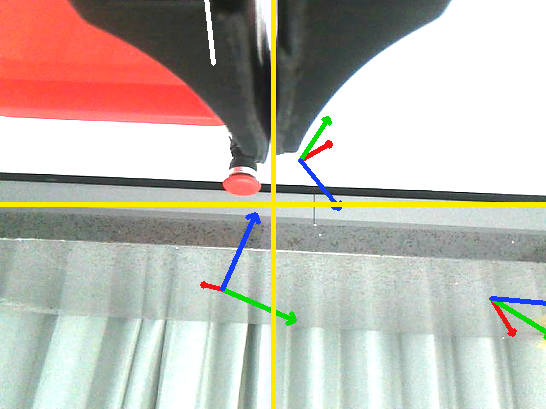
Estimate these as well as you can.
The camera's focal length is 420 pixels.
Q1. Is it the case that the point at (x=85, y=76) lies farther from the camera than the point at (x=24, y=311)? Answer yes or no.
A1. no

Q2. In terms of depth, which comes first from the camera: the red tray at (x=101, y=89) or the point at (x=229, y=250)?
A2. red tray at (x=101, y=89)

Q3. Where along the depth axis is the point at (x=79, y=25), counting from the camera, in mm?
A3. 331

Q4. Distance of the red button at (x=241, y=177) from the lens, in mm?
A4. 405

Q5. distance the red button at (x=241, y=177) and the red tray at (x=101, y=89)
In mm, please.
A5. 152

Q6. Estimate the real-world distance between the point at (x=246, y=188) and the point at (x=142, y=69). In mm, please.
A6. 143

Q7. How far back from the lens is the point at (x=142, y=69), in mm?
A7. 377

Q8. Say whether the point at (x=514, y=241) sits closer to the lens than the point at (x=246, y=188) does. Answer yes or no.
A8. no

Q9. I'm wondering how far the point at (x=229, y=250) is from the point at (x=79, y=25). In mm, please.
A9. 298

